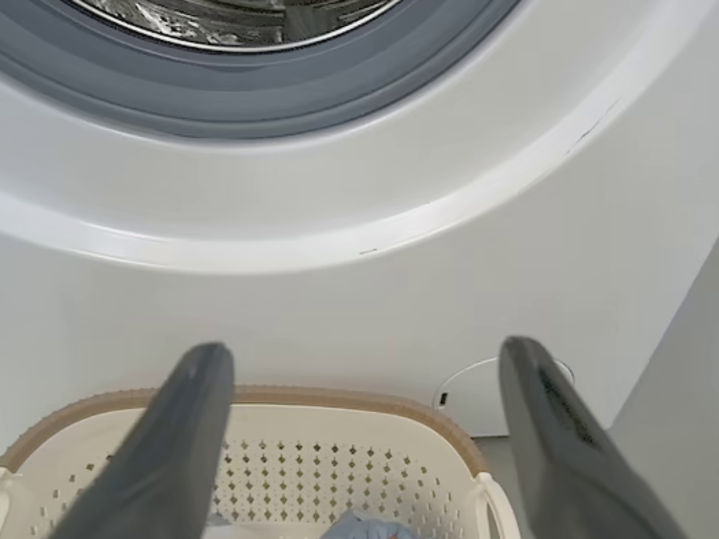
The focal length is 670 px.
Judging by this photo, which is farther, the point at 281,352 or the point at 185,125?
the point at 281,352

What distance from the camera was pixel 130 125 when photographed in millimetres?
333

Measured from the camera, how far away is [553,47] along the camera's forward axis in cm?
31.5

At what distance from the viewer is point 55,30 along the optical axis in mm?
318

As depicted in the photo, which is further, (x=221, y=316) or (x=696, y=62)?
(x=221, y=316)

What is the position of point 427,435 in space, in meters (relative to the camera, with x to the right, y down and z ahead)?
(0.043, 0.104, 0.422)

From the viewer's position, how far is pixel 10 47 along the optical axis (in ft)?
0.98

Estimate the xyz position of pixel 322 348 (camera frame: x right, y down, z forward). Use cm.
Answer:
(-2.3, 5.2, 44.0)

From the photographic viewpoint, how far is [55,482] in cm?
41.6

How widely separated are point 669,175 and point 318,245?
7.72 inches

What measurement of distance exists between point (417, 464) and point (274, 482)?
104 millimetres

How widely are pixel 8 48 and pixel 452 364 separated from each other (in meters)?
0.32

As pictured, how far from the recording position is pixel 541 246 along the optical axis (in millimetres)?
389

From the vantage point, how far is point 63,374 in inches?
17.13

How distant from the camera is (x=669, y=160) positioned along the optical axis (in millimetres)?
349

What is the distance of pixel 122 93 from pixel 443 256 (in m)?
0.19

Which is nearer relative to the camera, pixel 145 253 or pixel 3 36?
pixel 3 36

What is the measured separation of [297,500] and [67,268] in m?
0.23

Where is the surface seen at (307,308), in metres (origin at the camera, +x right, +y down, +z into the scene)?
(-0.030, 0.025, 0.411)

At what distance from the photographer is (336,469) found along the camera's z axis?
46.4cm

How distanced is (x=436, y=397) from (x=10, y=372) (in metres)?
0.28

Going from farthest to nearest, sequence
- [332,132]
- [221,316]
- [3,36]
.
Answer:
1. [221,316]
2. [332,132]
3. [3,36]

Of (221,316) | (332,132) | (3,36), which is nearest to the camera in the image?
(3,36)
